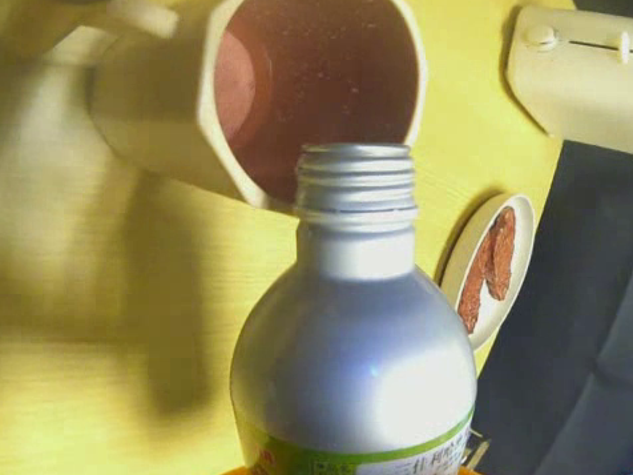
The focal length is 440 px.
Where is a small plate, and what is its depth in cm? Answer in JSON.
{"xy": [487, 265], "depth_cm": 47.5}
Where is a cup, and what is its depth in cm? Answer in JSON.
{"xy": [273, 79], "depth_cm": 19.0}
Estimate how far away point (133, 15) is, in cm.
9.3
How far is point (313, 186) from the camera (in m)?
0.090
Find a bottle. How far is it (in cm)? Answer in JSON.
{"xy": [354, 390], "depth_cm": 8.6}
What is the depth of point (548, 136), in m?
0.519
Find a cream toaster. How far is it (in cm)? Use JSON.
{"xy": [591, 79], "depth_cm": 30.1}
